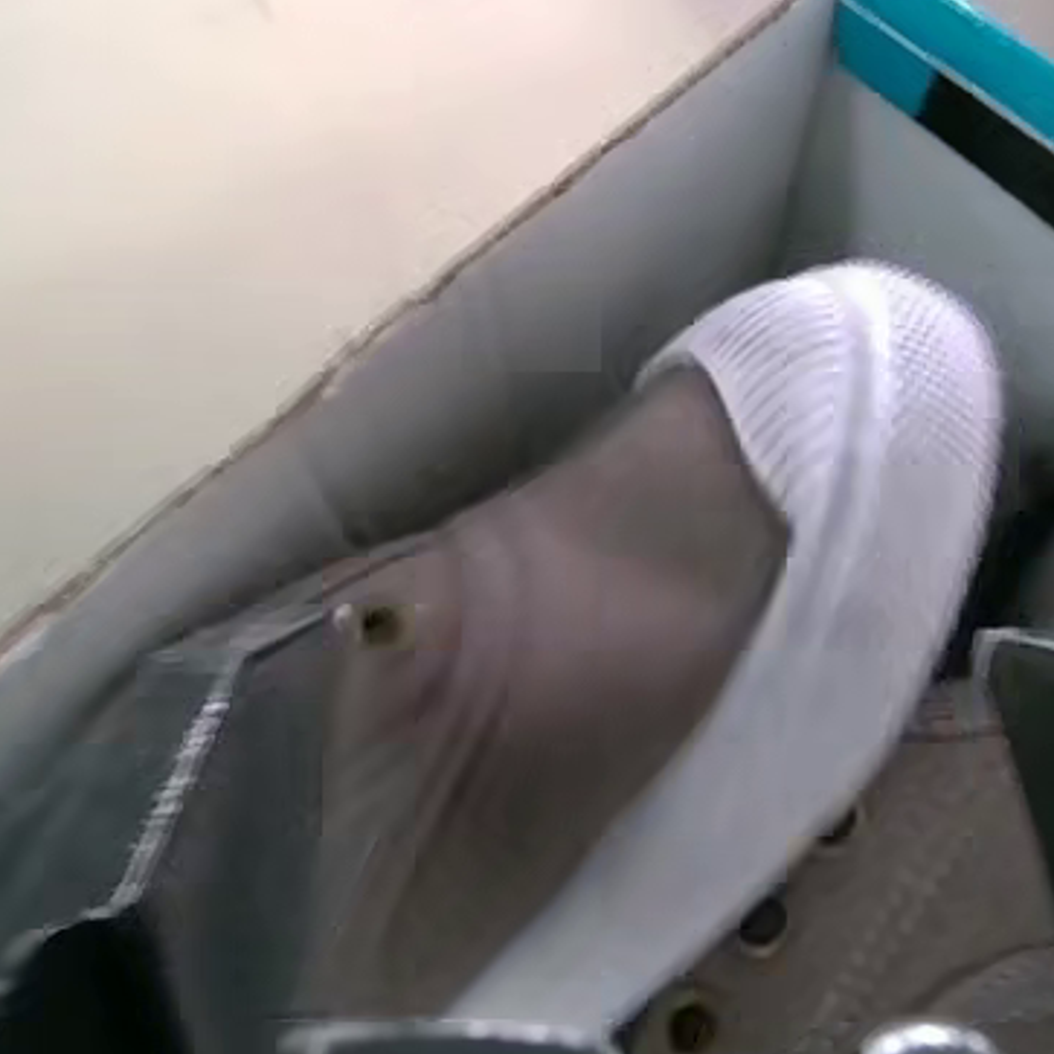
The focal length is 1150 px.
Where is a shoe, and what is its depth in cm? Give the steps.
Position in the image: (637, 675)
Edge pixels: (515, 488), (779, 874)
Size in the image = sqrt((779 - 515)**2 + (874 - 488)**2) = 468 px
Actual size ~ 5.2 cm
Distance = focal length * actual size / size in the image = 1150 * 5.2 / 468 = 12.8 cm
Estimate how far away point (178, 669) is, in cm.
8.0
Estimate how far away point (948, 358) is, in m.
0.126
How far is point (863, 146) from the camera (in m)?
0.162
